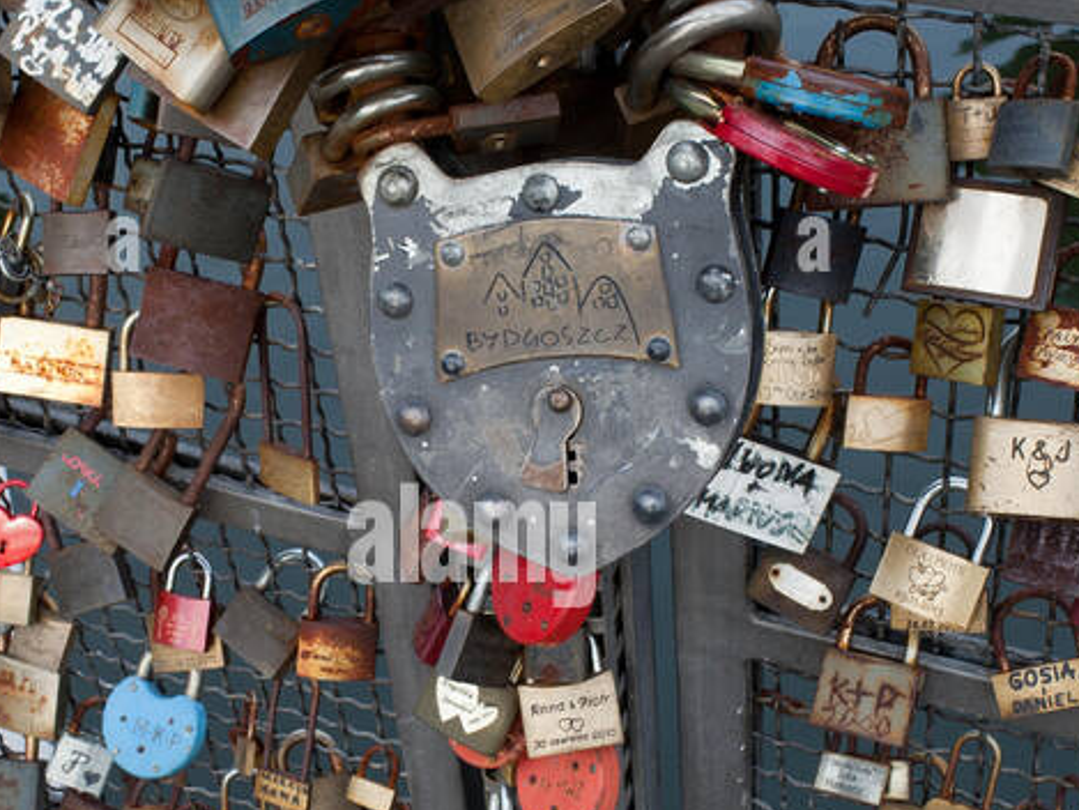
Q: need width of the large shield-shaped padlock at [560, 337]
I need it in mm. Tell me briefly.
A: The breadth of the large shield-shaped padlock at [560, 337] is about 148 millimeters.
